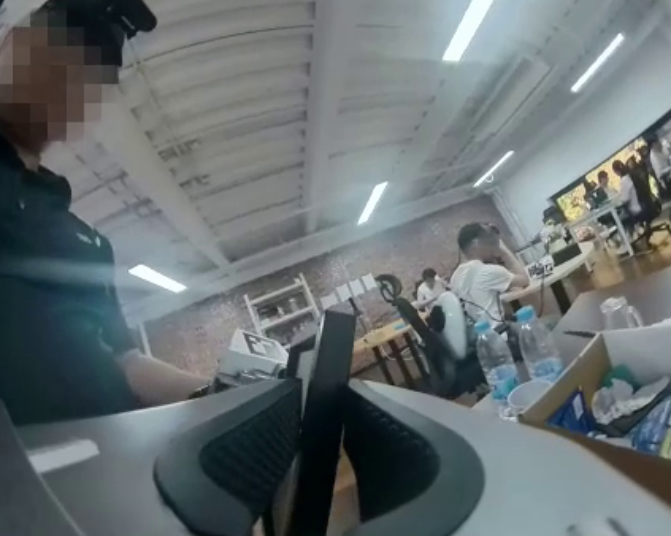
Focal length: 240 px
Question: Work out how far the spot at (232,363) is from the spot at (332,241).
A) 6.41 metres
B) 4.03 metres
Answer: B)

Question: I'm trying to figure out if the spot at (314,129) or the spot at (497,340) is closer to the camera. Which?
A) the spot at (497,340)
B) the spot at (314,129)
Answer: A)

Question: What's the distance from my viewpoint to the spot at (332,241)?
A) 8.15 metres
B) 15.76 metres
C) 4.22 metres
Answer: C)

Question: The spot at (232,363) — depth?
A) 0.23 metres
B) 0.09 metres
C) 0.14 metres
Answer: A)

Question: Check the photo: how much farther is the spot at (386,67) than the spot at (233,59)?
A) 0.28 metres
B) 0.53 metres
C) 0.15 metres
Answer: B)

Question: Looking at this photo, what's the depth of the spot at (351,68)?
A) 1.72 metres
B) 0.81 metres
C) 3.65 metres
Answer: A)

